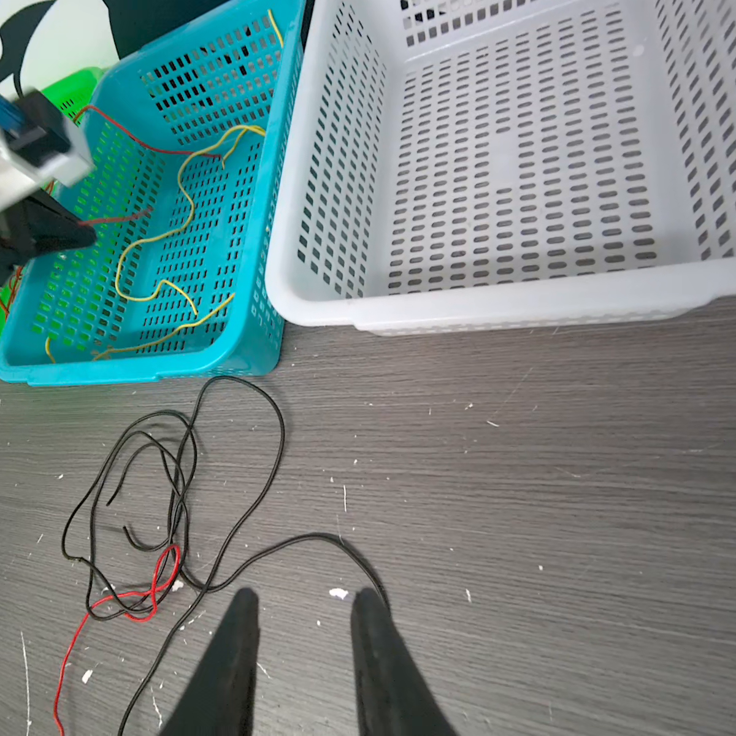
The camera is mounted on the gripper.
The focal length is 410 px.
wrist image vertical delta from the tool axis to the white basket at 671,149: up 0.089 m
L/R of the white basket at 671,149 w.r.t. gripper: right
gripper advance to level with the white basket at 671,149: 0.231 m
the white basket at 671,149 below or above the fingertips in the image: above
